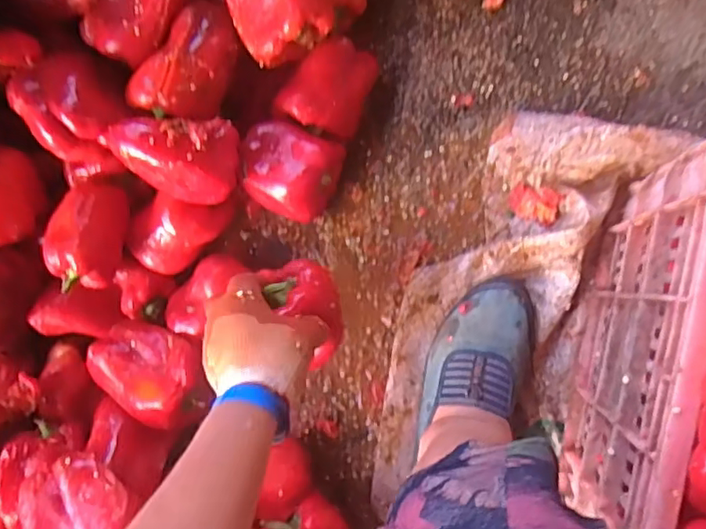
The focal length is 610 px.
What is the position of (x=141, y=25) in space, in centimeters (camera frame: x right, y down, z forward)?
(-20.4, -23.0, 58.6)

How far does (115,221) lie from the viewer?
63.2 cm

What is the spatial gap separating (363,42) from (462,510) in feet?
1.733

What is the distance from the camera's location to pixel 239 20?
58.7cm

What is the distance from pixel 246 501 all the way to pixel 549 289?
0.374m

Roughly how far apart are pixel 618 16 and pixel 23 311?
0.703 meters

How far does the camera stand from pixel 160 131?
560 mm

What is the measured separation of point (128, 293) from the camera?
0.652 m

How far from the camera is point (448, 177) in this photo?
0.651 m

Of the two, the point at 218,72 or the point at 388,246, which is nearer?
the point at 218,72

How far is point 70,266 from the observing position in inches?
23.14

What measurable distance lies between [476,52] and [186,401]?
47.0 cm

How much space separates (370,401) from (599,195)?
31.5cm

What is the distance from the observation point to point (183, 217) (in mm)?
626

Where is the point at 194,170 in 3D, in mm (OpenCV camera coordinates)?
(-148, -88, 569)

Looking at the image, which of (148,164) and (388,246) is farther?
(388,246)

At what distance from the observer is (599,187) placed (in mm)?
595

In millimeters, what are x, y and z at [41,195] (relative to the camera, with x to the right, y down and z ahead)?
(-331, -74, 646)

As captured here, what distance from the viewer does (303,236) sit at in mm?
677

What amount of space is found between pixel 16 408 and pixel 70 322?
4.53 inches

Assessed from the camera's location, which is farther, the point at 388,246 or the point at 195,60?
the point at 388,246
